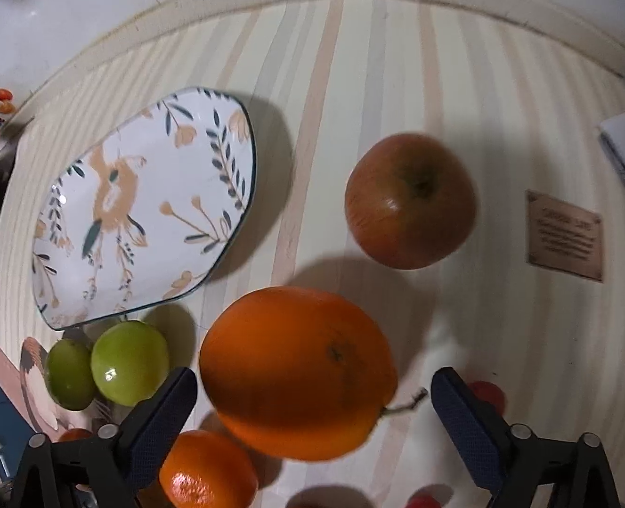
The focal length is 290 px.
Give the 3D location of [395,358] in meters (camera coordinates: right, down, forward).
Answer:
(0.046, 0.056, 0.147)

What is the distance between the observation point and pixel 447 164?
0.331 feet

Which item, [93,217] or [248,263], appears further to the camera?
[93,217]

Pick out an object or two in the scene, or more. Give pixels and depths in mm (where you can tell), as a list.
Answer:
- big orange [296, 372]: 90 mm
- brown card [565, 236]
- red apple [410, 200]: 102 mm
- floral plate [141, 203]: 194 mm

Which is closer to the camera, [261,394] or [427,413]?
[261,394]

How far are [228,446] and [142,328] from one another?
8.8cm

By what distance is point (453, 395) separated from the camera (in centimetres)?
8.5

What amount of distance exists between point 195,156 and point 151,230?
0.202 ft

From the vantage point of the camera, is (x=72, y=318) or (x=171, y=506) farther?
(x=72, y=318)

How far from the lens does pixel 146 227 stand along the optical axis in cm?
18.9

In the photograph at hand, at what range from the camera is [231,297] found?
0.173 meters

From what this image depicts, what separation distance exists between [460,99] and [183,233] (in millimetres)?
212

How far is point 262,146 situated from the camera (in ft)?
0.613

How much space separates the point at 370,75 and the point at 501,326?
0.188 meters

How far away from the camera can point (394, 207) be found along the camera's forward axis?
105 millimetres

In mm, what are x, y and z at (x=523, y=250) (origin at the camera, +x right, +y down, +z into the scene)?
(126, -6, 141)

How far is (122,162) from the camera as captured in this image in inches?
8.09

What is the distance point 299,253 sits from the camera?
0.168 meters
